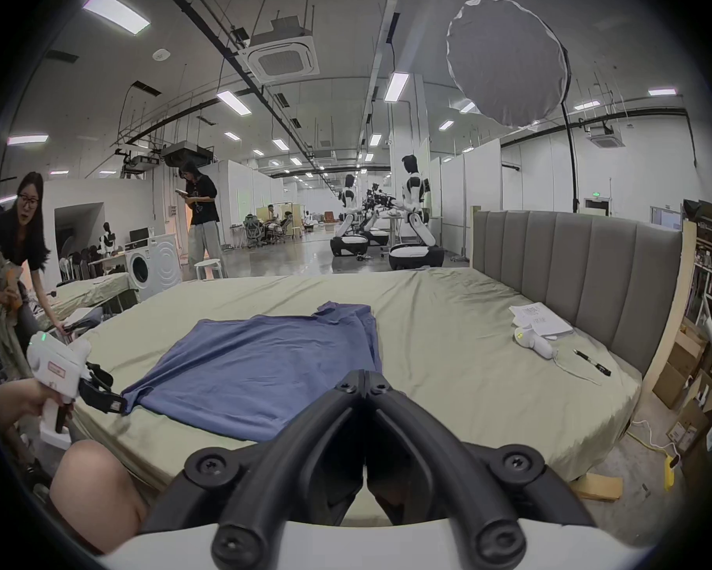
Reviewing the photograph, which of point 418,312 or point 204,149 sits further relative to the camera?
point 204,149

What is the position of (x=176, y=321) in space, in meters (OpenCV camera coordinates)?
(-0.697, 0.147, 0.673)

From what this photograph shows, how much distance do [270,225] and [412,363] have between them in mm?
7381

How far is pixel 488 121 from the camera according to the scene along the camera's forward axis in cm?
590.2

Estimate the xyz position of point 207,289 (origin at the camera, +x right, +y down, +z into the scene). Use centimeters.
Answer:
(-83.2, 2.9, 106.5)

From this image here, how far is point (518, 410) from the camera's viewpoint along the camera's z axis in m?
0.28

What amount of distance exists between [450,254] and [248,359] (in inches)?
163.65

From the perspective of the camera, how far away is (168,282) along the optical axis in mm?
2315

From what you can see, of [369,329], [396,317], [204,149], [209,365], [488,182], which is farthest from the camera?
[204,149]

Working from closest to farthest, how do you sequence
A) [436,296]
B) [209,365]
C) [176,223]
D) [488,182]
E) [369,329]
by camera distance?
[209,365]
[369,329]
[436,296]
[488,182]
[176,223]

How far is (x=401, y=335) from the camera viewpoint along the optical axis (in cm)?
57.6

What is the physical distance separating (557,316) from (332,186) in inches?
321.82

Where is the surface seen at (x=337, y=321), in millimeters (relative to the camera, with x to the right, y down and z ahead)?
(-56, 109, 648)

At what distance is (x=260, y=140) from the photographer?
6768 mm

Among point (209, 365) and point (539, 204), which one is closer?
point (209, 365)

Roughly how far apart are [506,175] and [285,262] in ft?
30.69

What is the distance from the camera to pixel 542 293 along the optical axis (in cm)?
63.3

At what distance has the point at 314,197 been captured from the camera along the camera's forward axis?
25.212 feet

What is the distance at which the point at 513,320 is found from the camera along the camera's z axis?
565 millimetres

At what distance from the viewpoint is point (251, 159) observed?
7.12 meters

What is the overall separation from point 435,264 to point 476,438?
2639mm

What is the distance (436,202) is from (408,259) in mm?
2563

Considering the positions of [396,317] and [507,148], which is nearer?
[396,317]
